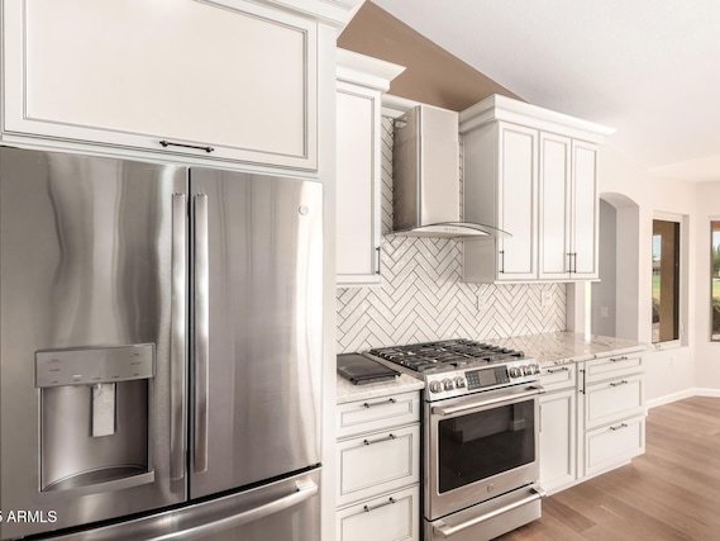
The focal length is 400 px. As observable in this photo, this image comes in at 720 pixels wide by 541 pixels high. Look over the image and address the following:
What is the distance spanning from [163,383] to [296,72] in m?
1.31

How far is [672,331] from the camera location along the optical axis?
15.7 feet

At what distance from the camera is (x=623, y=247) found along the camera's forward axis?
437cm

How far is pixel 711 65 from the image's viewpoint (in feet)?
8.89

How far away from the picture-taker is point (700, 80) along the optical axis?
9.39 feet

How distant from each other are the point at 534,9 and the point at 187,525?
3170 mm

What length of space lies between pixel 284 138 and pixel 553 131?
7.49 ft

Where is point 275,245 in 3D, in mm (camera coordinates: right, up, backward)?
(-324, 97, -1553)

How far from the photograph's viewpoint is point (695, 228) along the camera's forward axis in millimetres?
4835

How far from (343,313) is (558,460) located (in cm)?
179

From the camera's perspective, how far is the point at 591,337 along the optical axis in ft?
11.1

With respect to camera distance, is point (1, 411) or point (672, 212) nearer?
point (1, 411)

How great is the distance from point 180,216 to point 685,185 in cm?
568

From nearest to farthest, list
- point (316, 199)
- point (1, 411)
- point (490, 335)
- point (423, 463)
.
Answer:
point (1, 411), point (316, 199), point (423, 463), point (490, 335)

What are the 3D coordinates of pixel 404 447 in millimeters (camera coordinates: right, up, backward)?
(231, -917, -2070)

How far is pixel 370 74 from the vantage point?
2312 millimetres

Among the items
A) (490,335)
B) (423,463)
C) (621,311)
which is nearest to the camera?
(423,463)

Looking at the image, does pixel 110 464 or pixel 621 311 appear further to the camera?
pixel 621 311

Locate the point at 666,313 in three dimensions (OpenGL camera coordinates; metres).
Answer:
(3.73, -0.52, -4.77)

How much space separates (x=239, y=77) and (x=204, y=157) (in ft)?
1.15

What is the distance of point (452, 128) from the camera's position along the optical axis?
2.63 m

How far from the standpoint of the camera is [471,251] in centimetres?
303

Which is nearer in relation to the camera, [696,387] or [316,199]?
[316,199]
